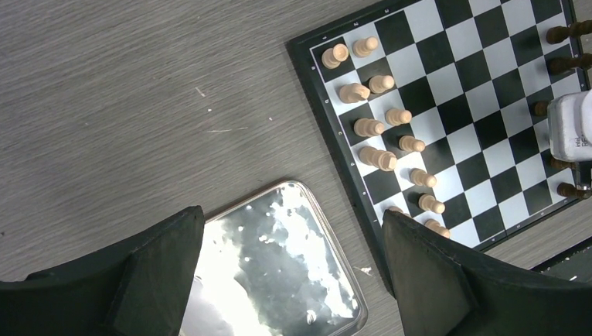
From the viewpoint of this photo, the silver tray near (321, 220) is 33.5 cm away.
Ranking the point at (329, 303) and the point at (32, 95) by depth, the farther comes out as the point at (329, 303).
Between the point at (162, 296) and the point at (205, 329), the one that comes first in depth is the point at (162, 296).
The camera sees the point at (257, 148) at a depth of 31.7 cm.
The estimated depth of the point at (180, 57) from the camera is 29.4 cm.
